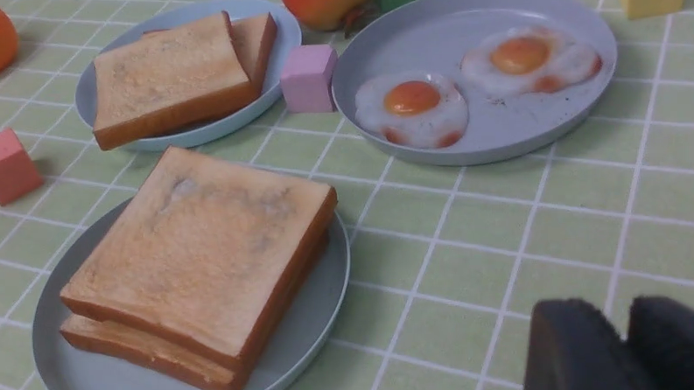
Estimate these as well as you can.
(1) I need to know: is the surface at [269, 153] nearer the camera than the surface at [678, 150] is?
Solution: No.
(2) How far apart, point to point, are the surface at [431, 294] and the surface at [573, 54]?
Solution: 21 cm.
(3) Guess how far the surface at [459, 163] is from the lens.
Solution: 48 cm.
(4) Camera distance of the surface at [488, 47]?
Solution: 56 cm.
